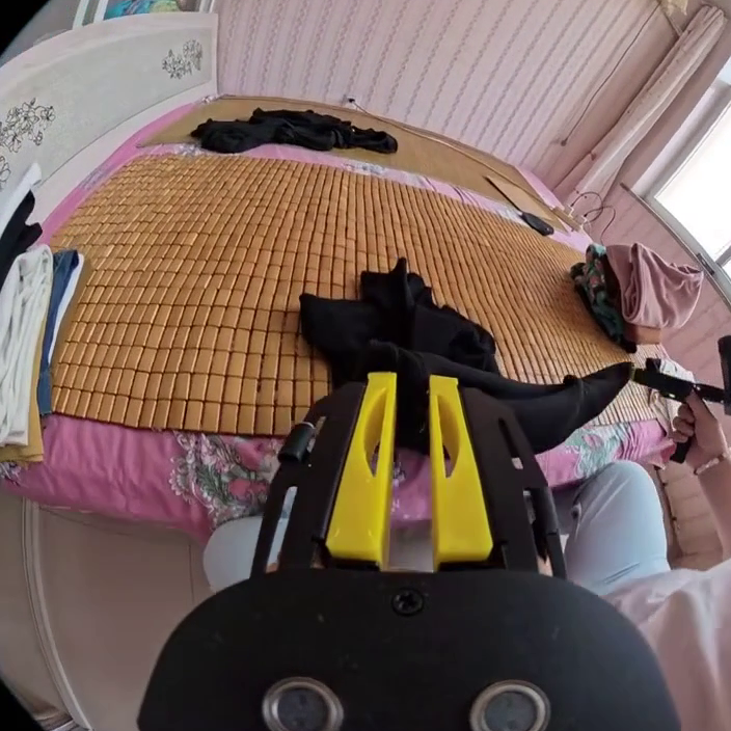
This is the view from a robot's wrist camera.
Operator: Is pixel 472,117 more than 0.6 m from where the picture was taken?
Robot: Yes
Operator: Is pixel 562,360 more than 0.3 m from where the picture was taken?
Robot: Yes
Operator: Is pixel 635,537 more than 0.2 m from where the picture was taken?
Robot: Yes
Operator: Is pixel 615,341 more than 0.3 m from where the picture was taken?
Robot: Yes
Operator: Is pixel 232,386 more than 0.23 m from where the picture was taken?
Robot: Yes
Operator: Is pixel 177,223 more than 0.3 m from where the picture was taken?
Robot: Yes
